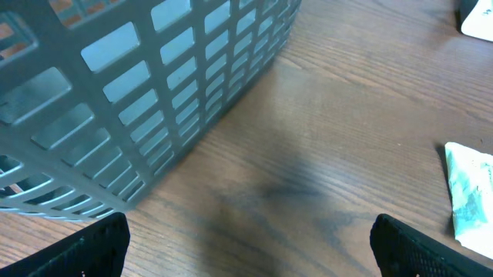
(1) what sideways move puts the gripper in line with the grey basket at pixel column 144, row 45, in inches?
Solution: 2.0 inches left
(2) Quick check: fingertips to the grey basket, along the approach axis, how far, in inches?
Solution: 2.3 inches
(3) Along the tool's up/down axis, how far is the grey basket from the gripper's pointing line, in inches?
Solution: 2.3 inches up
